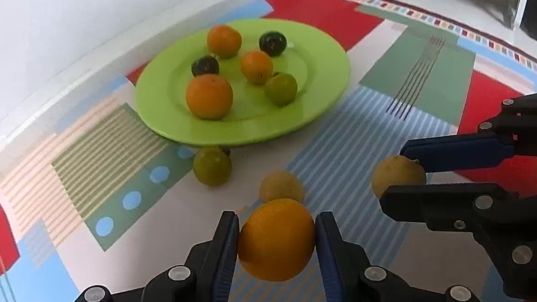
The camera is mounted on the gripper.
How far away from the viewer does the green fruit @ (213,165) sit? 19.6 cm
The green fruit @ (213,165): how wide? 2.8 cm
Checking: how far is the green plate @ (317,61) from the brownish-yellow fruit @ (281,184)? 16.3 cm
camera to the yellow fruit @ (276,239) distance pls 10.6 cm
